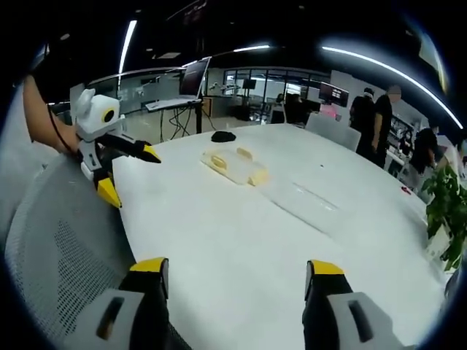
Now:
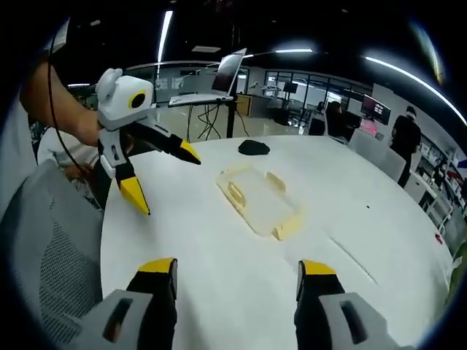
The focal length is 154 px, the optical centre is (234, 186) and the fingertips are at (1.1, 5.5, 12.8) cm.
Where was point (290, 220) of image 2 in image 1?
[259, 172]
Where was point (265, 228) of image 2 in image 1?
[242, 180]
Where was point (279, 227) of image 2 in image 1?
[252, 178]
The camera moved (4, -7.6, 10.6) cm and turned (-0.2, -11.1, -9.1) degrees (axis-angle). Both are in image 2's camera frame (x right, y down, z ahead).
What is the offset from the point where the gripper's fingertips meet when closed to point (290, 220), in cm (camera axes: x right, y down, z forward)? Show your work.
Match in image 1: (259, 172)
Lens distortion: too large to triangulate
Depth ≈ 25.5 cm
Right of the camera ≈ 9.8 cm
Down from the camera ≈ 6.1 cm
Offset = (right, down, depth) − fingertips = (9.8, 6.1, 25.5) − (1.1, 5.5, 12.8) = (8.7, 0.6, 12.7) cm
If I closed now, would that point be between the fingertips? no
